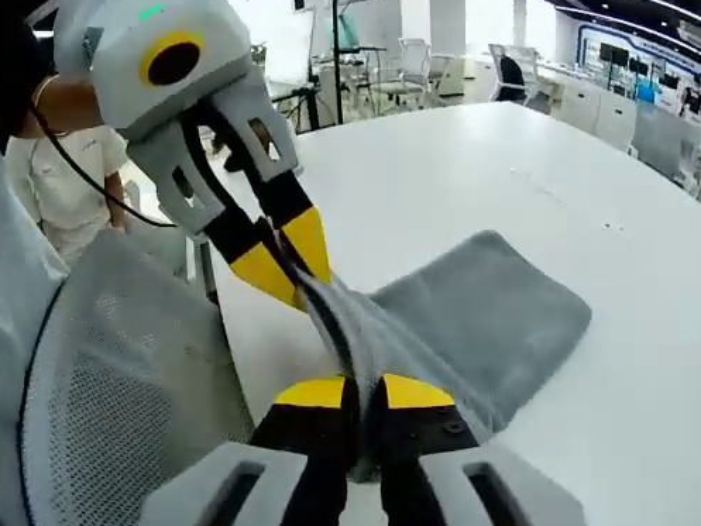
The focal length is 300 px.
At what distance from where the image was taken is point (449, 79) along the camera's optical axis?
339.3cm

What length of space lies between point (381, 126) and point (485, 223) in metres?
0.48

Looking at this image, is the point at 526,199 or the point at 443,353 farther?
the point at 526,199

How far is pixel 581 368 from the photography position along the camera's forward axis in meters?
0.23

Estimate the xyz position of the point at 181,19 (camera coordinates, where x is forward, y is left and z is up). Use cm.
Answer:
(6.7, 6.2, 8.6)

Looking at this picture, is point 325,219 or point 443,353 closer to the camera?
point 443,353

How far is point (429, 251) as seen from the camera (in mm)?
375

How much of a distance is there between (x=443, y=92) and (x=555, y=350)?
13.791 ft

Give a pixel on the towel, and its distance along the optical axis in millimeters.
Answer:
(483, 309), 300 millimeters

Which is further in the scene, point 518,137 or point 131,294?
point 518,137

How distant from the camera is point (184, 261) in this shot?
45.2 centimetres

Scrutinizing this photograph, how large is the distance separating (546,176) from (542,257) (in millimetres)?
275

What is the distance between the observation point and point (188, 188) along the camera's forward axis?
0.14 metres

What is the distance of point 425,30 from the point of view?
319.9cm

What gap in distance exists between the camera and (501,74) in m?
1.89

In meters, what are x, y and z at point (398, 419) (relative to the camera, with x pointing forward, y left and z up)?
(0.078, -0.014, -0.046)

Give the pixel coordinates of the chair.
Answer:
(130, 378)

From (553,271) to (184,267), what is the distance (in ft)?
1.81

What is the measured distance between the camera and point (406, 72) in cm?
283.9
